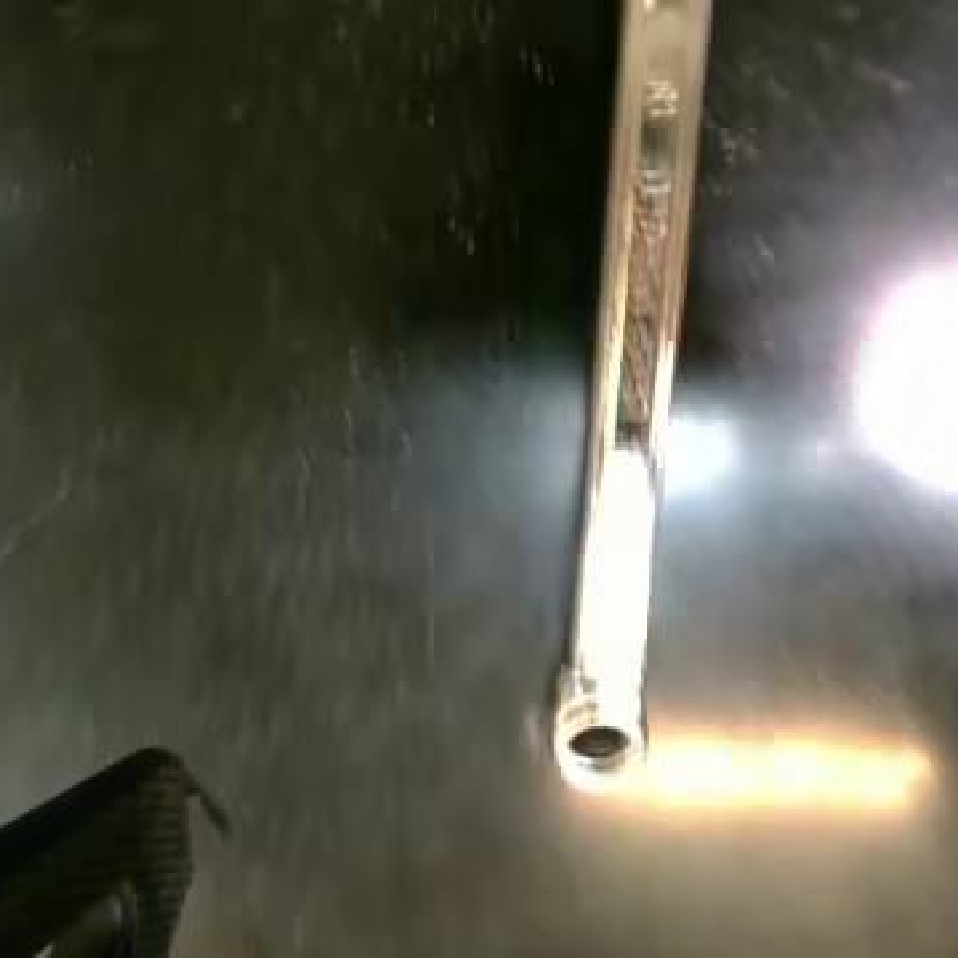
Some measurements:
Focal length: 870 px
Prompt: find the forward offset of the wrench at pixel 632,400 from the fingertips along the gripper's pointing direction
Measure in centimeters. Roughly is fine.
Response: Something like 7 centimeters.

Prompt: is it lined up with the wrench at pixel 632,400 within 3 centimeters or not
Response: Yes.

